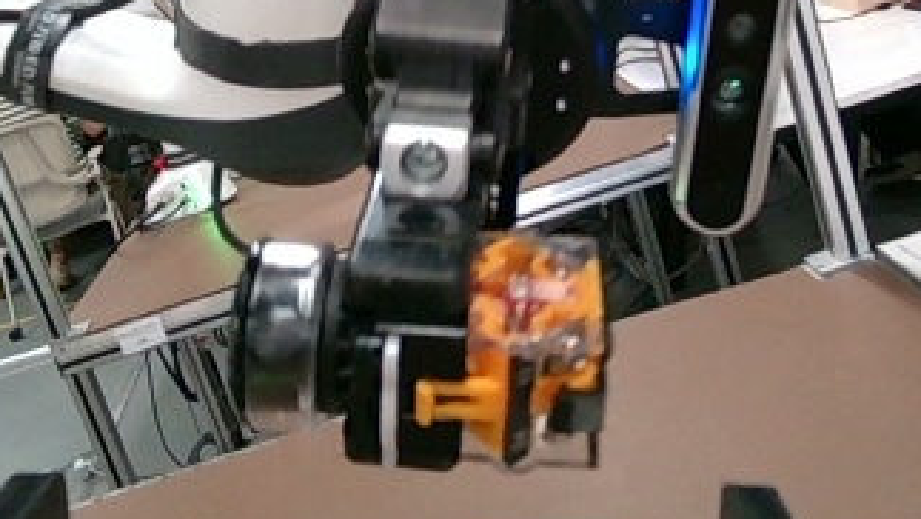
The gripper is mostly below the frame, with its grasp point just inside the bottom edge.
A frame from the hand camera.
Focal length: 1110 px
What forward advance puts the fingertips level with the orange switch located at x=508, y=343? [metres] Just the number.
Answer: 0.112
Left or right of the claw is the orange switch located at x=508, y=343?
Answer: right
